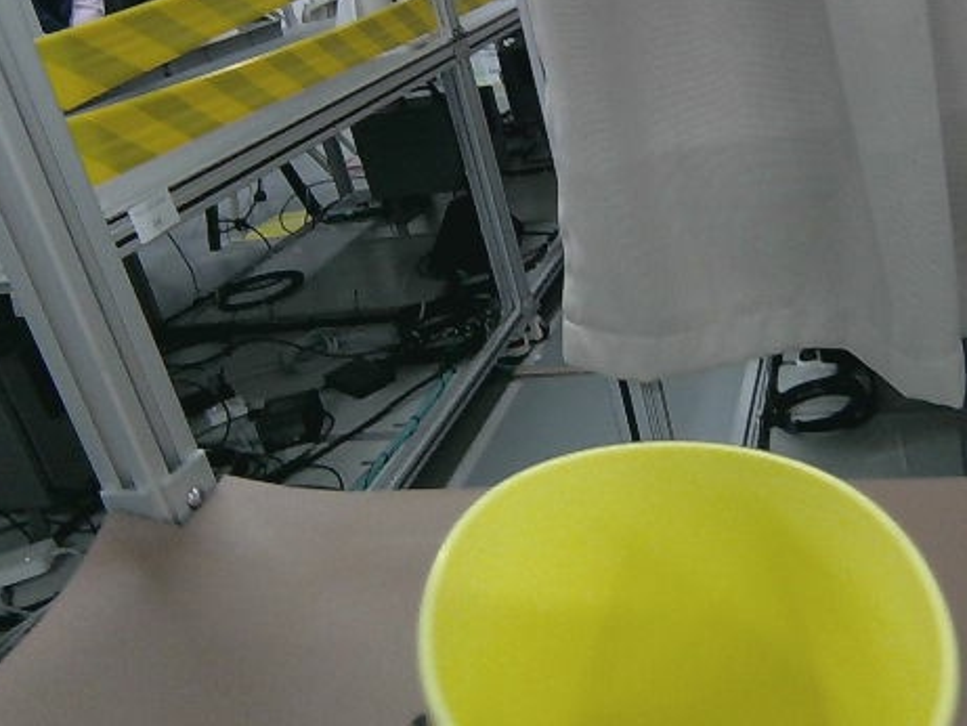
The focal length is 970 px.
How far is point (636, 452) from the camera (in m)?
0.17
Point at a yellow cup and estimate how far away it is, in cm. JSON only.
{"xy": [783, 632], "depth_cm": 16.3}
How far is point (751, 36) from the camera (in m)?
0.92
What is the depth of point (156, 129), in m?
1.39
